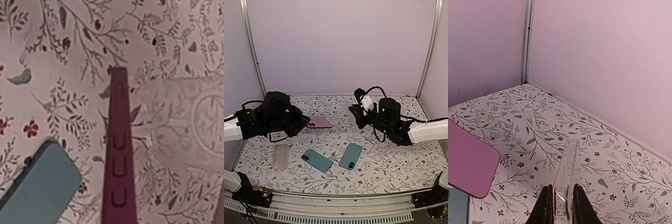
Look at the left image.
Query: What's the camera depth reading for the pink phone located at (118, 166)? Measure in m. Tell me briefly.
Result: Depth: 0.102 metres.
Query: How much extra depth does pixel (195, 18) have over pixel (51, 148)? Measure in m. Tell me briefly.
Result: Pixel (195, 18) sits 0.237 metres further back.
Query: Who's farther from the camera here, pixel (97, 161) or pixel (148, 205)? Tell me briefly.
Result: That's pixel (148, 205).
Query: Say whether pixel (121, 171) sits closer to the lens than pixel (144, 52) does.
Result: Yes
Query: Estimate the true distance between the pink phone located at (118, 166) and pixel (138, 90). Measure in m. Tell me briefly.
Result: About 0.389 metres, straight-line.
Query: Work out how far pixel (138, 90) is from the camera's viewpoint. Measure in m. Tell me briefly.
Result: It's roughly 0.487 metres from the lens.
